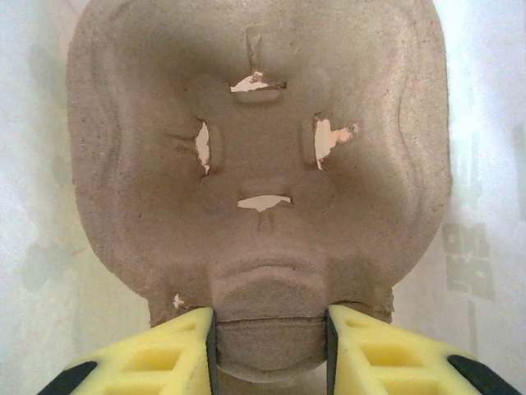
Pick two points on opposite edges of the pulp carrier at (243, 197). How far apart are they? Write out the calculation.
Actual size ≈ 10.3 cm
Endpoints: (76, 197), (448, 197)
Apparent size = 448 - 76 = 372 px
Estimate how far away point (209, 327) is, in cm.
7.8
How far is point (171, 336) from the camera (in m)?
0.074
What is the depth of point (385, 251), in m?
0.093
